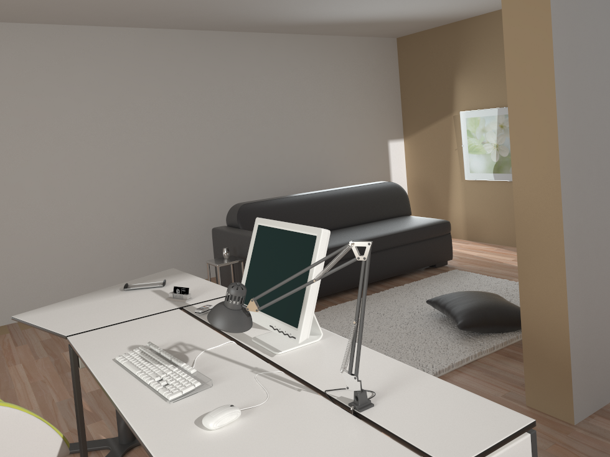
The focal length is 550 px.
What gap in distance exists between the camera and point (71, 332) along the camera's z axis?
2373 millimetres

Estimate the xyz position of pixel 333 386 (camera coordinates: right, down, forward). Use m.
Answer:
(0.08, 0.46, 1.69)

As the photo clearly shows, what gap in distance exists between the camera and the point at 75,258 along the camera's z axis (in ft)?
16.9

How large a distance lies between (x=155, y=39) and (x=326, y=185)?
2608 mm

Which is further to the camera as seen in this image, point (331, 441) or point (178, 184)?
point (178, 184)

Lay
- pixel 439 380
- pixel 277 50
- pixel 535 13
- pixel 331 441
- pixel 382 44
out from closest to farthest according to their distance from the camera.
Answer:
pixel 331 441 → pixel 439 380 → pixel 535 13 → pixel 277 50 → pixel 382 44

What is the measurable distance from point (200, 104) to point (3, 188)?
2.01 meters

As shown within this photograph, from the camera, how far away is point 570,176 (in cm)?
251

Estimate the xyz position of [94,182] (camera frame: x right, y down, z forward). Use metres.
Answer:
(-1.99, -0.44, 5.17)

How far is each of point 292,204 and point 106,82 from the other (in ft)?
7.01

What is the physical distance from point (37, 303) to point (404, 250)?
11.1 ft

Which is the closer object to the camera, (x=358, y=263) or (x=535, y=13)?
(x=535, y=13)

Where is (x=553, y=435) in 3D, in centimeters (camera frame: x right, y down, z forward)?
(112, 93, 260)

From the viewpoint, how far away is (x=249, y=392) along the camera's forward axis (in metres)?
1.70

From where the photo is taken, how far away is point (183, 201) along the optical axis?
18.6ft

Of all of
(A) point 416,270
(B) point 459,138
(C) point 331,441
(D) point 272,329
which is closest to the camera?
(C) point 331,441

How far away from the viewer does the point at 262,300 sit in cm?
207

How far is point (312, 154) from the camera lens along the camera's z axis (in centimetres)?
651

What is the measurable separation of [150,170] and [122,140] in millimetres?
402

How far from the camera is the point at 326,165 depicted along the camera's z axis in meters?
6.63

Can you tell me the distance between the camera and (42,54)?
478 centimetres

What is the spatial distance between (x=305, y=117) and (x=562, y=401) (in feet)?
14.6
